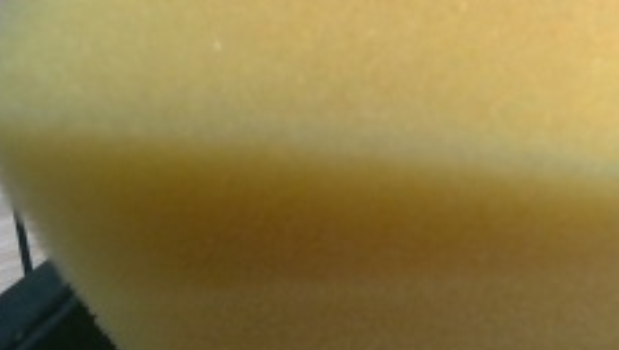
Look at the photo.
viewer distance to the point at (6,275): 183mm
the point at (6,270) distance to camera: 184mm
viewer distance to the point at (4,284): 181mm
